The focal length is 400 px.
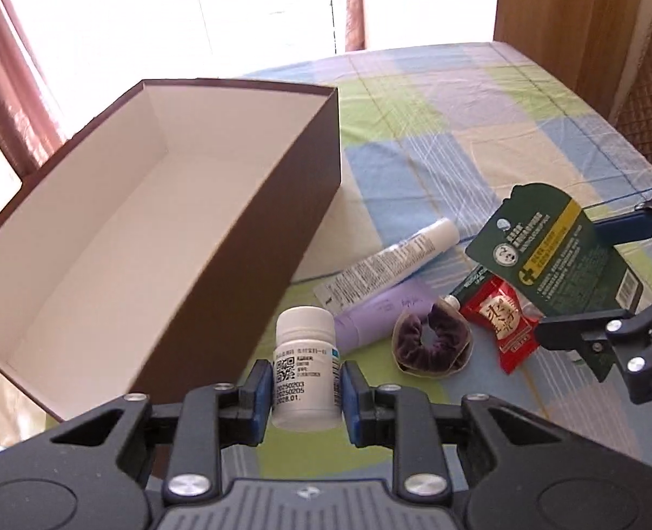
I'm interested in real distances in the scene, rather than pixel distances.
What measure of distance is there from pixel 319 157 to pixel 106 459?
12.65 inches

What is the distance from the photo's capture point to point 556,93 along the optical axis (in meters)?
0.558

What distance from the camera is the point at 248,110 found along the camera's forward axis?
0.402m

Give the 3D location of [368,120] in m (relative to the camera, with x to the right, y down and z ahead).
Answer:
(0.059, -0.193, 0.515)

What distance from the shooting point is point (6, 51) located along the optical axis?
91.8 centimetres

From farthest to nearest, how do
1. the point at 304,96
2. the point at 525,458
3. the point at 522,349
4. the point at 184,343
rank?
1. the point at 304,96
2. the point at 522,349
3. the point at 184,343
4. the point at 525,458

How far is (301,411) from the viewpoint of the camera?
0.128 meters

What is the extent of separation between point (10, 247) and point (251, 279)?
249 millimetres

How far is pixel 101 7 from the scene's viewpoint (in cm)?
128.4

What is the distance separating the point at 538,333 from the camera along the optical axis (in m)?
0.182

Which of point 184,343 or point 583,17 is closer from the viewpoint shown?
point 184,343

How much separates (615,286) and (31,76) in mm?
1631

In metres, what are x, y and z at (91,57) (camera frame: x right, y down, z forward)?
(-1.043, -0.948, 1.417)

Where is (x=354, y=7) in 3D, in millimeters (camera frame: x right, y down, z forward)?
(116, -966, 1291)

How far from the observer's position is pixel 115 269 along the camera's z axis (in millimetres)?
379

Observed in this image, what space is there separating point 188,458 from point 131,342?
0.981 ft

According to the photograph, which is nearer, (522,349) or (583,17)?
(522,349)

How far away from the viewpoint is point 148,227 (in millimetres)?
413

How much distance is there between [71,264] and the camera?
382mm

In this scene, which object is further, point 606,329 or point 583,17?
point 583,17

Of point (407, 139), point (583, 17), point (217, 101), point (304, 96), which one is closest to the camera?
point (304, 96)

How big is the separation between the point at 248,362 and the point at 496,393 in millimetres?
199

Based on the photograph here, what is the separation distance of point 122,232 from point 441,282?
34.1cm
